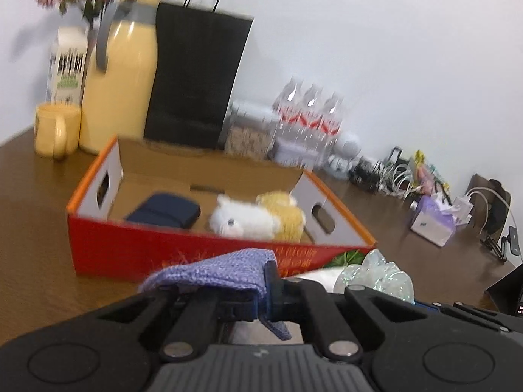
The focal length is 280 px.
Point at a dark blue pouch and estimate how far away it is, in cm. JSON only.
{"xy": [164, 211], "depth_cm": 32.1}
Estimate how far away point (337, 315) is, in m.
0.077
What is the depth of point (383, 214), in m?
0.640
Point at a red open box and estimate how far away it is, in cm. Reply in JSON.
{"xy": [196, 251], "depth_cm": 24.1}
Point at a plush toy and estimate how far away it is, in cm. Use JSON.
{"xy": [253, 219], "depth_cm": 33.4}
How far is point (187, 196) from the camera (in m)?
0.432
